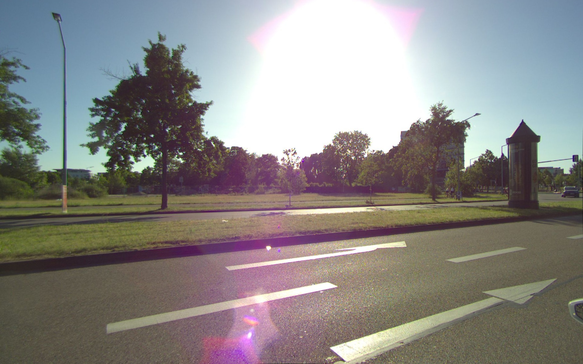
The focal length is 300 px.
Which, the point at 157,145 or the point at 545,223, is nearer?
the point at 545,223

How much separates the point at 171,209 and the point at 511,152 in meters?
21.9

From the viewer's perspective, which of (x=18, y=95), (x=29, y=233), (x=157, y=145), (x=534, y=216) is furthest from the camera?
(x=157, y=145)

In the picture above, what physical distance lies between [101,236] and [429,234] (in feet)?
28.4

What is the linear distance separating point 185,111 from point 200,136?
1.89 metres

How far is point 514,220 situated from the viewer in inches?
490

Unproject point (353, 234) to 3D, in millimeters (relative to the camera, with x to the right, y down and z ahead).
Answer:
(1732, 1385, 8620)

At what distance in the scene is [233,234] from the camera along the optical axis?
720cm

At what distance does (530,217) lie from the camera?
14088mm

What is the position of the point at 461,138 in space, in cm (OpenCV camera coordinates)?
(1890, -493, 3363)

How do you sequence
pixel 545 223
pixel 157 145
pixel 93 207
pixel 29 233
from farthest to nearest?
pixel 157 145, pixel 93 207, pixel 545 223, pixel 29 233

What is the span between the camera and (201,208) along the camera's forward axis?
66.7 feet

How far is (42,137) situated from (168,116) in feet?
23.3

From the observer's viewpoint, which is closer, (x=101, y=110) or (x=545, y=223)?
(x=545, y=223)

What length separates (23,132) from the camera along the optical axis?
16831mm

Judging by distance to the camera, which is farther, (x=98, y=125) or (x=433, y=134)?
(x=433, y=134)

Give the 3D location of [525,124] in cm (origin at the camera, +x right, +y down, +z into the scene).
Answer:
(1441, -357, 1860)

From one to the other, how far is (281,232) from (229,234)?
138 centimetres

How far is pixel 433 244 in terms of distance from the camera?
24.2 ft

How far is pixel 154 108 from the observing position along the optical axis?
18.2m

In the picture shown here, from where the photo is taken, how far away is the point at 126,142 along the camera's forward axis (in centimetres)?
2091

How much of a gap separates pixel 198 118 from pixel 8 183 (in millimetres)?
34913

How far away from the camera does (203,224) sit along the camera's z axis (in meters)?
8.71
